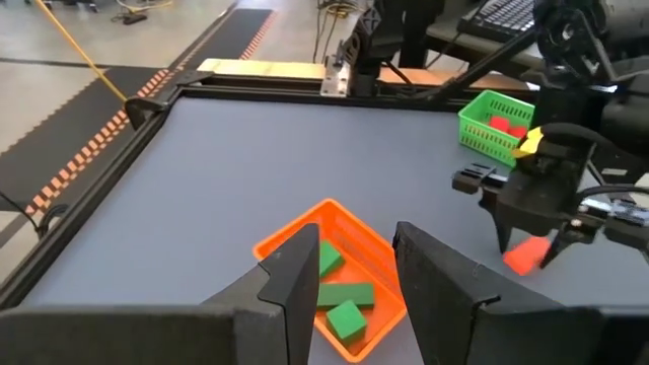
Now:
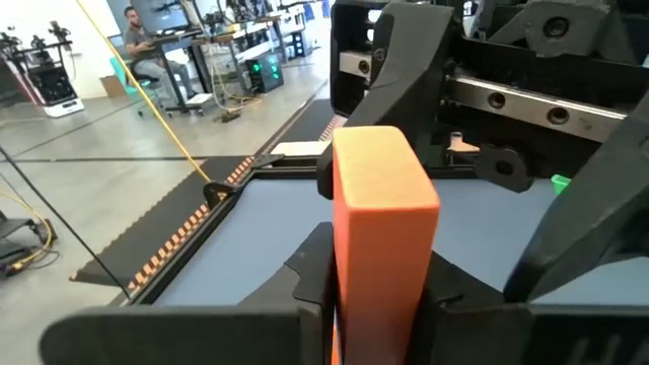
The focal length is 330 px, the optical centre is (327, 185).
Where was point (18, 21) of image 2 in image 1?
out of view
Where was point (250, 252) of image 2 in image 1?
[187, 172]
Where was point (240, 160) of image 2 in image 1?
[153, 72]
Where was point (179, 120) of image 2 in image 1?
[64, 14]
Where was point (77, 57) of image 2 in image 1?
out of view
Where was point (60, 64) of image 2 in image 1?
out of view
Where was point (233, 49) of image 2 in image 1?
out of view
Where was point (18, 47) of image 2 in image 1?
out of view
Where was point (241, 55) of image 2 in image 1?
out of view
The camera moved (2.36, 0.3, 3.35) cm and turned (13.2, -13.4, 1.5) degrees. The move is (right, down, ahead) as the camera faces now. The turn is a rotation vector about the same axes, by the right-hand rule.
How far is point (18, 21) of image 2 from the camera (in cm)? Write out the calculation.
In image 1: out of view, so can't triangulate
Depth by eye ≈ 463.0 cm
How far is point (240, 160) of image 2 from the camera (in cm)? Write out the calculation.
In image 1: (153, 72)
Lens distortion: small
Without the rotation = (153, 72) rotated by (-13.2, 13.4, -1.5) degrees = (246, 161)
Parallax in x = 246 - 240 = 6 px, too small to triangulate
Depth by eye ≈ 280.3 cm
